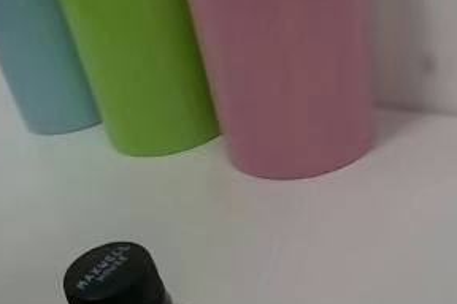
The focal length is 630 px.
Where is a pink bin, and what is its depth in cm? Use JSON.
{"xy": [280, 11], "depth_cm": 48.4}
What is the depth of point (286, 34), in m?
0.495
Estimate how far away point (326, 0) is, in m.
0.486
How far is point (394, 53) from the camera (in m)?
0.616
